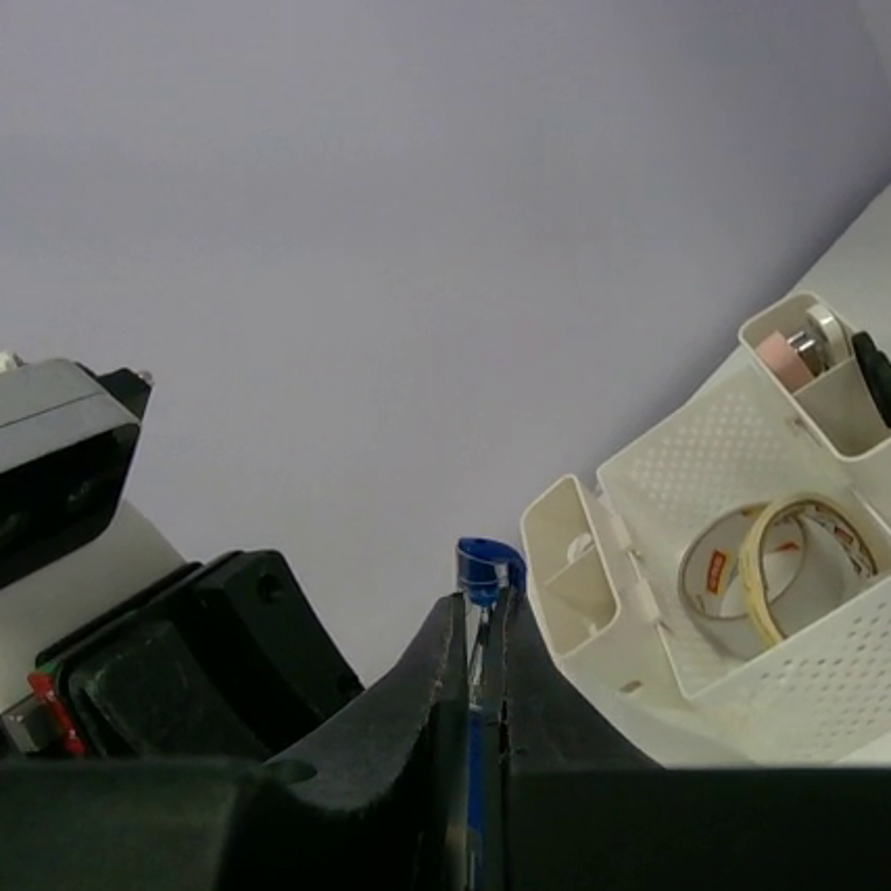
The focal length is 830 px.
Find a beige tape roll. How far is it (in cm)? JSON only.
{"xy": [814, 510], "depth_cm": 46.1}
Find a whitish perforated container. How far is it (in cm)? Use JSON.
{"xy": [889, 656], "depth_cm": 37.7}
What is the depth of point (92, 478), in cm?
17.4
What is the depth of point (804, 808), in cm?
3.2
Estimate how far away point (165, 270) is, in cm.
52.8
